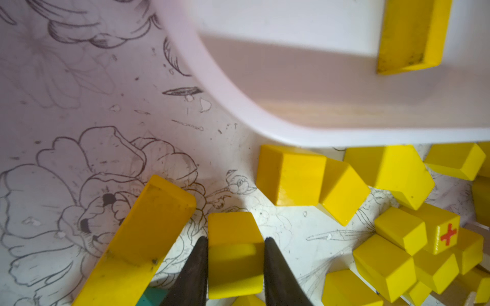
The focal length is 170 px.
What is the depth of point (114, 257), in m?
0.091
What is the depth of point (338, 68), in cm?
12.2
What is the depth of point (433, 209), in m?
0.158
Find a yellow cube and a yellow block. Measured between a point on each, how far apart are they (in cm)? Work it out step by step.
Yellow cube: pixel (235, 252), depth ≈ 8.8 cm
Yellow block: pixel (164, 207), depth ≈ 9.3 cm
Difference across the image ≈ 4.4 cm
Depth difference = 9.3 - 8.8 = 0.5 cm
Total distance = √(difference across the image² + depth difference²) = √(4.4² + 0.5²) = 4.4 cm
